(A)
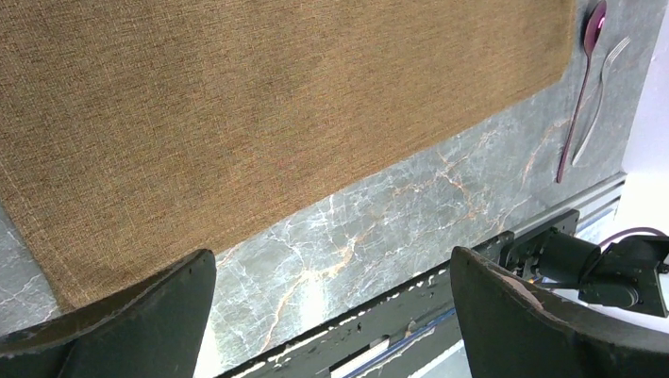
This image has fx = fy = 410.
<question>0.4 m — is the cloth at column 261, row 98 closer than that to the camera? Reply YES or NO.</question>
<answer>YES.</answer>
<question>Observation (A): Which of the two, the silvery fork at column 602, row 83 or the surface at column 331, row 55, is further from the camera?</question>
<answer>The silvery fork at column 602, row 83.</answer>
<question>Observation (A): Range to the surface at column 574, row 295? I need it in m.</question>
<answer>0.495 m.</answer>
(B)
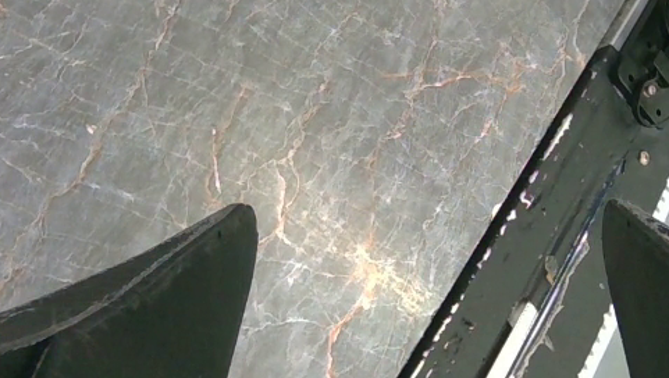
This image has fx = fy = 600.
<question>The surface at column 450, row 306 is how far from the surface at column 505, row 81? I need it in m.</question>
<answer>0.157 m.</answer>
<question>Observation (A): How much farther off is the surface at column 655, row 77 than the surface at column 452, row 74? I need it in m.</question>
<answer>0.314 m.</answer>
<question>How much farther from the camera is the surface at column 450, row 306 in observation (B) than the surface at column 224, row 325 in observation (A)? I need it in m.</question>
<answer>0.120 m.</answer>
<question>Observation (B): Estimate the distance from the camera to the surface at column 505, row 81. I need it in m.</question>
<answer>0.402 m.</answer>
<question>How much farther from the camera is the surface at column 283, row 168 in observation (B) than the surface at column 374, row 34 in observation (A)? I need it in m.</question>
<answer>0.075 m.</answer>
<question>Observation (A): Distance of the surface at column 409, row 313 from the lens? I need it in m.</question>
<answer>0.389 m.</answer>
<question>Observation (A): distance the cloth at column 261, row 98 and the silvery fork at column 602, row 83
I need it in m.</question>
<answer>0.492 m.</answer>
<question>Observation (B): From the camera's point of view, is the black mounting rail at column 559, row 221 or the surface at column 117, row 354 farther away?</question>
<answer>The black mounting rail at column 559, row 221.</answer>
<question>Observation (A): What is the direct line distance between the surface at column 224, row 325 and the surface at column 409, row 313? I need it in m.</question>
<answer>0.197 m.</answer>
